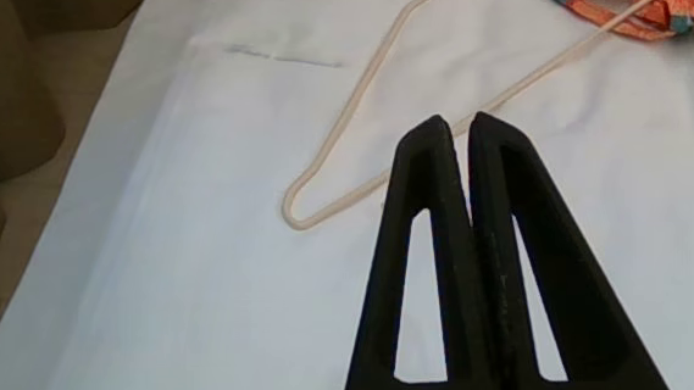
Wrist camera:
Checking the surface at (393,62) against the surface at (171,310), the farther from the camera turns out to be the surface at (393,62).
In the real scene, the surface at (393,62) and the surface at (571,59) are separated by 10.9 cm, point to point.
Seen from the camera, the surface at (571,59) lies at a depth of 47.1 cm.
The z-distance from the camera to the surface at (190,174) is 39.3 cm.
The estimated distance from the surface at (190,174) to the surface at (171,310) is 8.0 cm.
